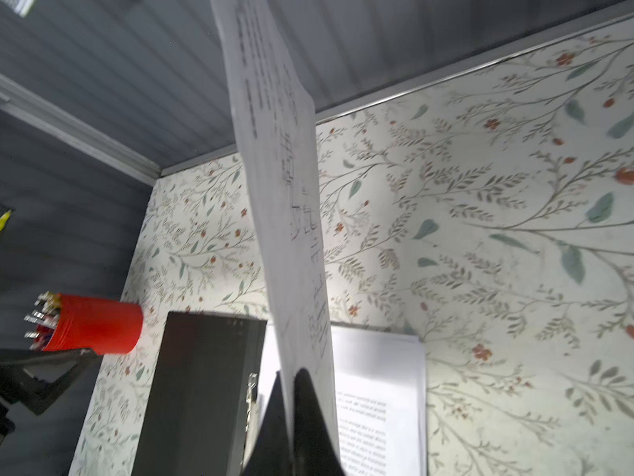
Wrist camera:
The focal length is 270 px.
[request] Estimate the camera's range to the spot at pixel (x=487, y=98). I need it in cm. Leave out the unit.
[reply] 35.2
[request] what is distance of the spot at pixel (x=64, y=49) to the camera
I need it in cm. Leave out the unit.
[reply] 42.2
[request] Depth reading at the spot at pixel (x=193, y=157)? I need it in cm. Leave out the unit.
[reply] 71.7
[request] From the spot at pixel (x=307, y=425), how far is the spot at pixel (x=566, y=62)? I need it in cm. Leave out the unit.
[reply] 44.4
[request] Which lies at a shorter distance from the camera: the spot at pixel (x=566, y=62) or the spot at pixel (x=12, y=62)?
[reply] spot at pixel (x=566, y=62)
[request] the depth at the spot at pixel (x=450, y=247)? I need it in cm. Leave out the unit.
[reply] 32.2
[request] How far does the spot at pixel (x=307, y=425) lie from the point of view of this shot? I need it in cm. Leave out the unit.
[reply] 6.8
